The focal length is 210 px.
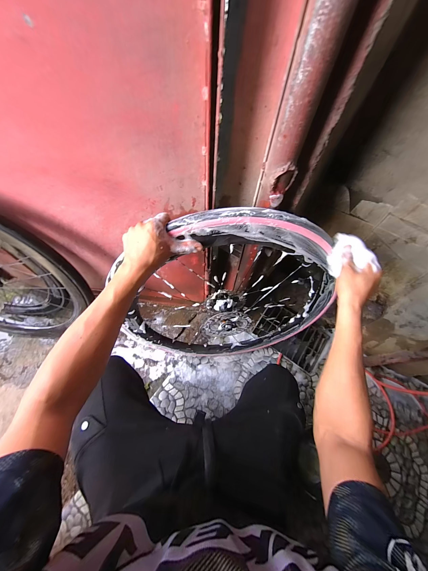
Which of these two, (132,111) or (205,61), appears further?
(132,111)

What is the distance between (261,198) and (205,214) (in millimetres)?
116

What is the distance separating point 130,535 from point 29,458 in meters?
0.146

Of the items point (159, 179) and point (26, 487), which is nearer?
point (26, 487)

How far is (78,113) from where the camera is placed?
35.0 centimetres

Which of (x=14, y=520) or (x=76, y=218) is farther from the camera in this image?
(x=76, y=218)

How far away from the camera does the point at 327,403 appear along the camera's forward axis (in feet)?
1.265

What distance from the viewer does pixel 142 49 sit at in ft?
0.914

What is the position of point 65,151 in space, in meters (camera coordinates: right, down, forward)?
(-0.285, -0.258, 0.407)

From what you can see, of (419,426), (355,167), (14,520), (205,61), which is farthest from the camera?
(419,426)

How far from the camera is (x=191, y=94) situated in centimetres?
31.7

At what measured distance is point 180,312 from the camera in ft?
3.342

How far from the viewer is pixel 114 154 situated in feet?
1.328

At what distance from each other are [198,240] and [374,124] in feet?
1.507

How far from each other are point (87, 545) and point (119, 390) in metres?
0.334

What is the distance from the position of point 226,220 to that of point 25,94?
0.369 m

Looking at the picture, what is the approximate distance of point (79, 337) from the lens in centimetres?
31.9

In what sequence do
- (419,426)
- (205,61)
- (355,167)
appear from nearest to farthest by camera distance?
(205,61), (355,167), (419,426)

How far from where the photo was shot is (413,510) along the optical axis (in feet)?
2.332

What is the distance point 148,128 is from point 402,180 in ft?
1.912

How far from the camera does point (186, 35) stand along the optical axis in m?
0.266

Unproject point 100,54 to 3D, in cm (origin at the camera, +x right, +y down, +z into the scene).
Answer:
(-15.2, -31.0, 28.4)

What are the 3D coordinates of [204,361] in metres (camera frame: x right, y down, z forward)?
(-0.041, 0.321, 0.897)
